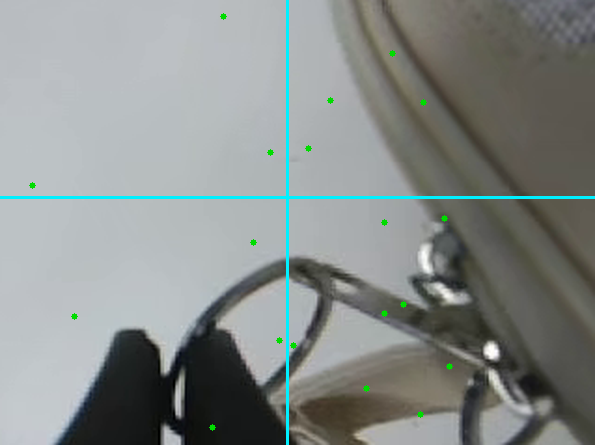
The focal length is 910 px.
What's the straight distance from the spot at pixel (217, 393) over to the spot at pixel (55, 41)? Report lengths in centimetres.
approximately 20.6 cm
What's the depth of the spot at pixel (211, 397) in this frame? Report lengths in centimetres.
approximately 9.8 cm
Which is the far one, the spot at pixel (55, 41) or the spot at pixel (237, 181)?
the spot at pixel (55, 41)
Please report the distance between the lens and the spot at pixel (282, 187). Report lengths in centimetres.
approximately 22.9 cm
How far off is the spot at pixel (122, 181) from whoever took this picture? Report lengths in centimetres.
approximately 25.1 cm
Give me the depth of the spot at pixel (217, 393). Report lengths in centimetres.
approximately 9.8 cm
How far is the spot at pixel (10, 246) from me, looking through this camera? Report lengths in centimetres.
approximately 26.2 cm
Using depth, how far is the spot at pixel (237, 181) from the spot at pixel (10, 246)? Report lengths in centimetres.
approximately 7.6 cm
